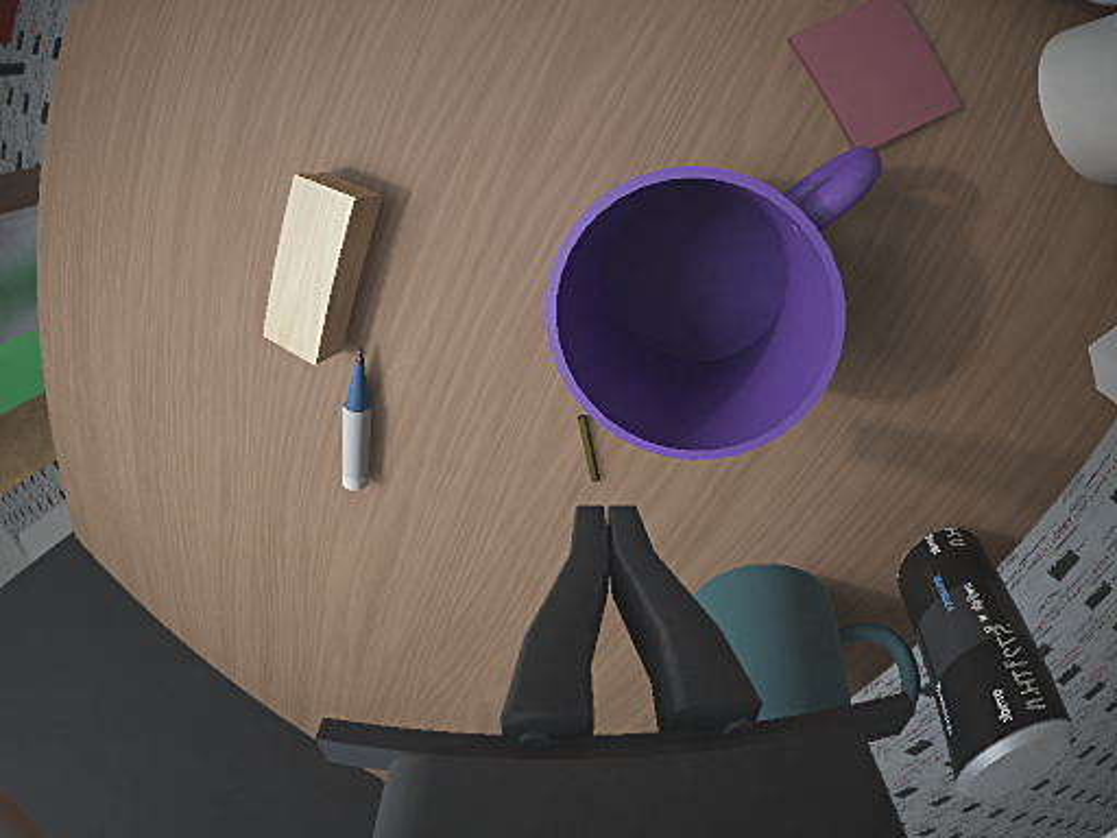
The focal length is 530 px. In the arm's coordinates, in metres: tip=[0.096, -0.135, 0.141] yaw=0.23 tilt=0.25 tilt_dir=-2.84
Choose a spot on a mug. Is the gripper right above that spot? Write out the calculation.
Mug: pixel (703, 304)
Where the gripper would land: (644, 392)
Error right in the picture ≈ 0.023 m
Error up in the picture ≈ 0.044 m
Picture right, in the arm's axes = (cos(yaw), sin(yaw)) = (cos(0.23), sin(0.23)) = (0.974, 0.228)
Picture up, in the arm's axes = (-sin(yaw), cos(yaw)) = (-0.228, 0.974)
Move = error right × picture right + error up × picture up = 0.023 × (0.974, 0.228) + 0.044 × (-0.228, 0.974) = (0.012, 0.048) m
New position = tip + move = (0.096, -0.135) + (0.012, 0.048) = (0.108, -0.087) m
Length of the move = √(0.012² + 0.048²) = 0.049 m
Lined up (within 0.02 m)? 0.049 ≥ 0.02, so no
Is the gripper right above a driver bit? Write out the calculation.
Driver bit: pixel (587, 448)
Where the gripper would land: (644, 392)
Error right in the picture ≈ -0.025 m
Error up in the picture ≈ -0.029 m
Picture right, in the arm's axes = (cos(yaw), sin(yaw)) = (cos(0.23), sin(0.23)) = (0.974, 0.228)
Picture up, in the arm's axes = (-sin(yaw), cos(yaw)) = (-0.228, 0.974)
Move = error right × picture right + error up × picture up = -0.025 × (0.974, 0.228) + (-0.029) × (-0.228, 0.974) = (-0.018, -0.034) m
New position = tip + move = (0.096, -0.135) + (-0.018, -0.034) = (0.078, -0.169) m
Length of the move = √((-0.018)² + (-0.034)²) = 0.038 m
Lined up (within 0.02 m)? 0.038 ≥ 0.02, so no
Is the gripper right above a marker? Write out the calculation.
Marker: pixel (356, 428)
Where the gripper would land: (644, 392)
Error right in the picture ≈ -0.149 m
Error up in the picture ≈ -0.029 m
Picture right, in the arm's axes = (cos(yaw), sin(yaw)) = (cos(0.23), sin(0.23)) = (0.974, 0.228)
Picture up, in the arm's axes = (-sin(yaw), cos(yaw)) = (-0.228, 0.974)
Move = error right × picture right + error up × picture up = -0.149 × (0.974, 0.228) + (-0.029) × (-0.228, 0.974) = (-0.139, -0.062) m
New position = tip + move = (0.096, -0.135) + (-0.139, -0.062) = (-0.043, -0.197) m
Length of the move = √((-0.139)² + (-0.062)²) = 0.152 m
Lined up (within 0.02 m)? 0.152 ≥ 0.02, so no
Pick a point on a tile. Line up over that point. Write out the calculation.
Tile: pixel (873, 70)
Where the gripper would land: (644, 392)
Error right in the picture ≈ 0.088 m
Error up in the picture ≈ 0.150 m
Picture right, in the arm's axes = (cos(yaw), sin(yaw)) = (cos(0.23), sin(0.23)) = (0.974, 0.228)
Picture up, in the arm's axes = (-sin(yaw), cos(yaw)) = (-0.228, 0.974)
Move = error right × picture right + error up × picture up = 0.088 × (0.974, 0.228) + 0.150 × (-0.228, 0.974) = (0.052, 0.166) m
New position = tip + move = (0.096, -0.135) + (0.052, 0.166) = (0.148, 0.031) m
Length of the move = √(0.052² + 0.166²) = 0.174 m
Already lined up (within 0.02 m)? 0.174 ≥ 0.02, so no
